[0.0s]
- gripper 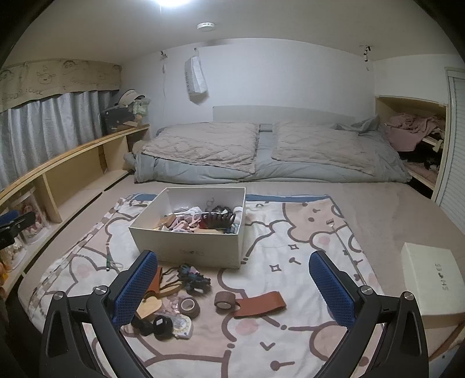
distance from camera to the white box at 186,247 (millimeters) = 432
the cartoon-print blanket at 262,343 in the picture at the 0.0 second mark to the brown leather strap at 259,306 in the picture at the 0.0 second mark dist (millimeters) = 87
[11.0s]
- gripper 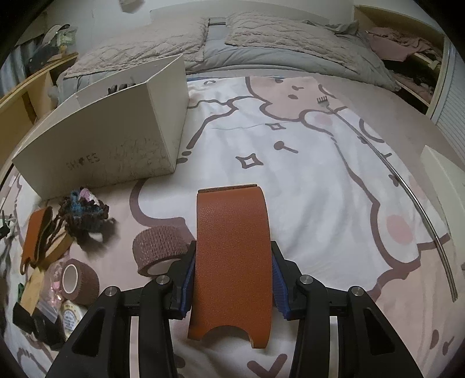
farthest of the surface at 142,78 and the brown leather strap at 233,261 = surface at 142,78
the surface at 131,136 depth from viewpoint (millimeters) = 160
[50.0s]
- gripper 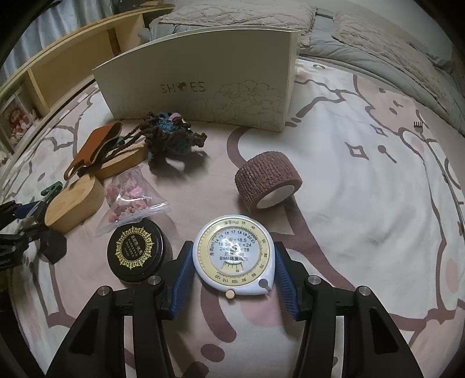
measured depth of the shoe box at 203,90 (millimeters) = 174
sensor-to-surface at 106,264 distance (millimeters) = 113
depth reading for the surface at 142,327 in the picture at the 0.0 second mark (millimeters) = 263
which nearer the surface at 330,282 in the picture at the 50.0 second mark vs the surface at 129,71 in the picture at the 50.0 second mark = surface at 330,282 in the picture at the 50.0 second mark
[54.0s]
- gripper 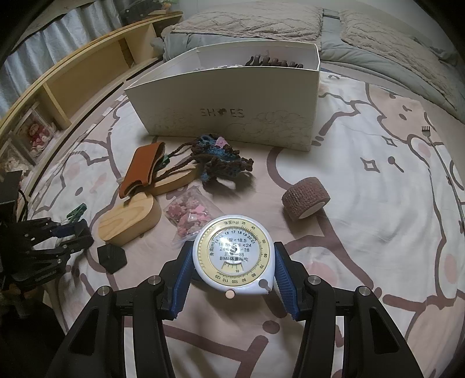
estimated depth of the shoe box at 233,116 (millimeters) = 224
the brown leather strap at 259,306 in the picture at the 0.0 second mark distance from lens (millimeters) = 327
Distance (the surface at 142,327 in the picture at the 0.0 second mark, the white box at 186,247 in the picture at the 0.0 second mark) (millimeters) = 228
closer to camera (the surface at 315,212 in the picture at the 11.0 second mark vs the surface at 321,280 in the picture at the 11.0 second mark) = surface at 321,280 in the picture at the 11.0 second mark
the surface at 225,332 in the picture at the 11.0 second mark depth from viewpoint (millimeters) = 106
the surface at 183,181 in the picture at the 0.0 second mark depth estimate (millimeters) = 989
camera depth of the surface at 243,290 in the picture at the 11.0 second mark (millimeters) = 88
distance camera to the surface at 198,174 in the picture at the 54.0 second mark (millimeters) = 223
